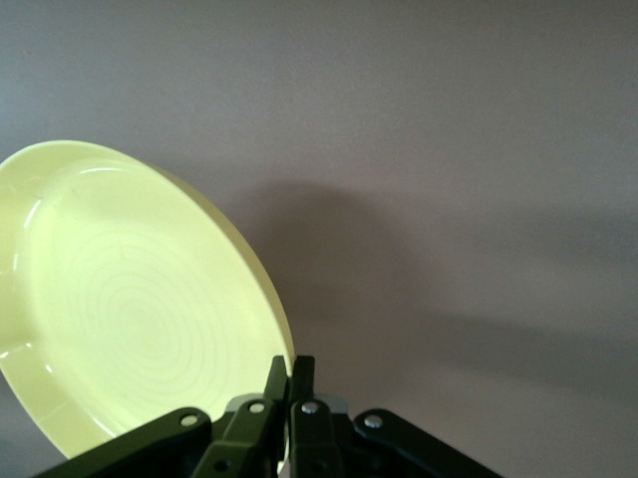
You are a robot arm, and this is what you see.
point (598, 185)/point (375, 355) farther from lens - point (375, 355)
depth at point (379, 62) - 25 cm
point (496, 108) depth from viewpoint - 23 cm
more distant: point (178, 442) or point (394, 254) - point (394, 254)
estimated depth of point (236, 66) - 27 cm
